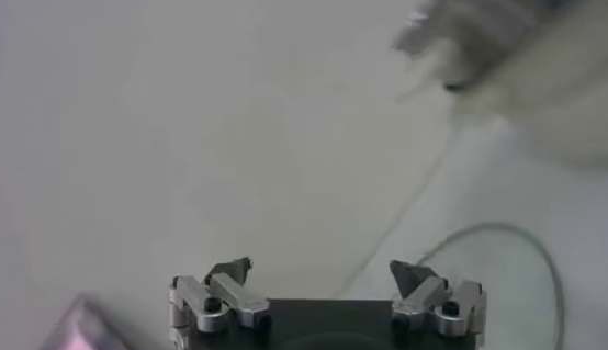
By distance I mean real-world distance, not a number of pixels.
[request] distance between the spot at [121, 277] and the spot at [331, 90]? No need to be exact. Don't use digits.
[reply] fifty-seven centimetres
[request] Work out whether the spot at [580, 166] or the spot at [121, 277] is the more distant one.
[reply] the spot at [121, 277]
[request] From the viewpoint of this shot, is the spot at [52, 236] under 100 centimetres away? Write 1 for yes and 0 for no.
[reply] 1
[request] Estimate the camera's range to the spot at [395, 33]. No need to be exact. Don't use digits.
[reply] sixty-seven centimetres
[request] Where along the depth axis is the spot at [524, 26], counting from the camera? No need to be exact. Don't use digits.
[reply] twenty-six centimetres
[request] i need the depth for the spot at [331, 90]
No need to be exact. Don't use digits.
[reply] sixty-nine centimetres
[request] What's the distance from my viewpoint to the spot at [416, 72]? No need to be exact. Don't use digits.
[reply] thirty-one centimetres
[request] How far off is the spot at [395, 33] from the spot at [416, 72]? No need to be exact. Don't use digits.
[reply] forty-one centimetres
